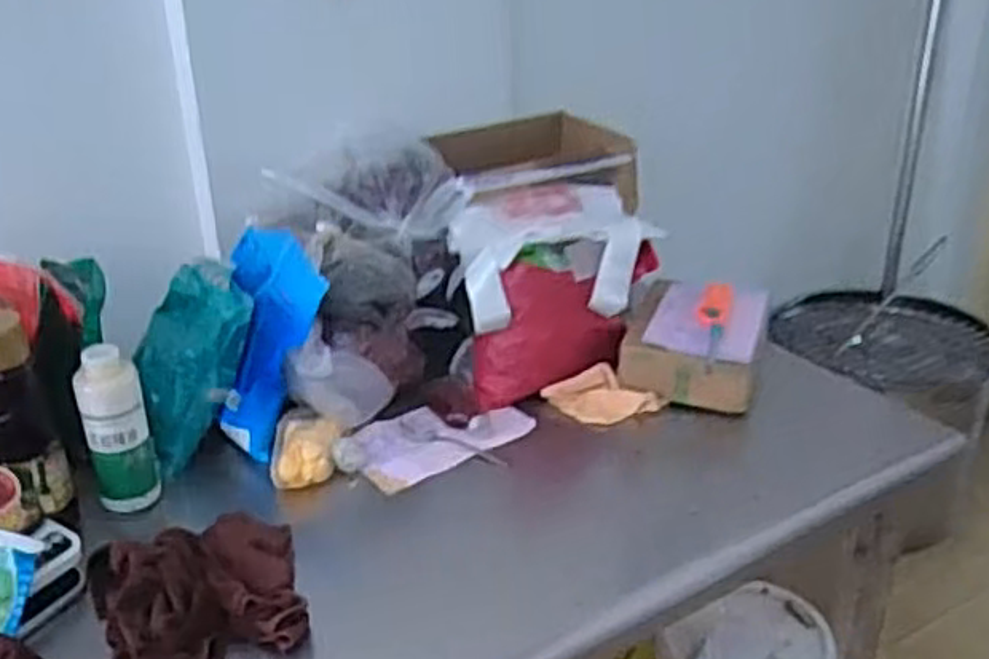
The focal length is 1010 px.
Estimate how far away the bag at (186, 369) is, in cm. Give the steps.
Endpoints: (232, 270), (154, 441)
Physical size ≈ 23.0 cm
Size in pixels = √((232 − 154)² + (441 − 270)²) = 188 px
Distance = focal length × physical size / size in pixels = 1010 × 23.0 / 188 = 123.6 cm
